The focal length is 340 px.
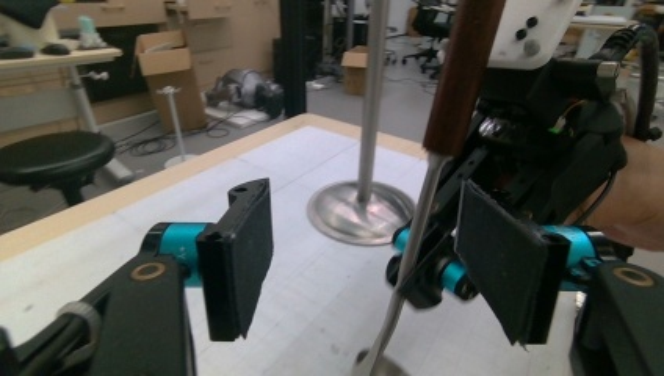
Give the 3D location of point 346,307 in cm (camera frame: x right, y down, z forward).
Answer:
(1.4, 11.3, 32.0)

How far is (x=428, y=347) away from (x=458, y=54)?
25.0cm

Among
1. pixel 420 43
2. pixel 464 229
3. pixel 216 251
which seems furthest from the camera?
pixel 420 43

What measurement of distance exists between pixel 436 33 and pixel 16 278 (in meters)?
3.956

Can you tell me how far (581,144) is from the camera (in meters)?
0.153

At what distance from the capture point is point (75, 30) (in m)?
1.511

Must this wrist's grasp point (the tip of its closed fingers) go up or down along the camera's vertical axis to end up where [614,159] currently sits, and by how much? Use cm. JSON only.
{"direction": "up", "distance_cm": 2.1}

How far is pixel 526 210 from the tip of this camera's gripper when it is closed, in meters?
0.093

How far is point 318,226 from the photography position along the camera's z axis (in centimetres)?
41.8

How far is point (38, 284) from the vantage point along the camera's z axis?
33.4 centimetres

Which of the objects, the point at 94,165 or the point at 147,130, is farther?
the point at 147,130

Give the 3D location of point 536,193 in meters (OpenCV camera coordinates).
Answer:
(0.094, 0.003, 0.157)

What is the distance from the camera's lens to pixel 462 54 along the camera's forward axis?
118 mm

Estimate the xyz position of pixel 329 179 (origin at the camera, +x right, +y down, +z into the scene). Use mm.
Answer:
(-4, -13, 525)

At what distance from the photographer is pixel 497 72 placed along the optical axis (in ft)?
0.480

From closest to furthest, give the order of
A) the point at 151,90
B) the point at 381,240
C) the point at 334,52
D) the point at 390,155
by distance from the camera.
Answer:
the point at 381,240 → the point at 390,155 → the point at 151,90 → the point at 334,52

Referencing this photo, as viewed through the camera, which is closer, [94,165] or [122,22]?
[94,165]

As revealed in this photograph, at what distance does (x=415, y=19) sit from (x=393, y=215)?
12.431 feet

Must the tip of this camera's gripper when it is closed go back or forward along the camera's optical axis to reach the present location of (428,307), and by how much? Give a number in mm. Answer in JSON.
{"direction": "forward", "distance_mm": 55}

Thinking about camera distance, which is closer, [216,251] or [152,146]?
[216,251]

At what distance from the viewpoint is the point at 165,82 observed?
6.539ft

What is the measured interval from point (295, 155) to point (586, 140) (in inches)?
18.57

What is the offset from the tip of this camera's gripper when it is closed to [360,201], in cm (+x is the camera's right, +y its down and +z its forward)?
(2.8, 1.0, 33.8)

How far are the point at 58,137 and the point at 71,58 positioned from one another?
14.14 inches

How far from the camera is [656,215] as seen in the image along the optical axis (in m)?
0.179

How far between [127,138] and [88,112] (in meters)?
0.493

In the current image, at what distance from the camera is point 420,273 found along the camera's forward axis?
16.2 cm
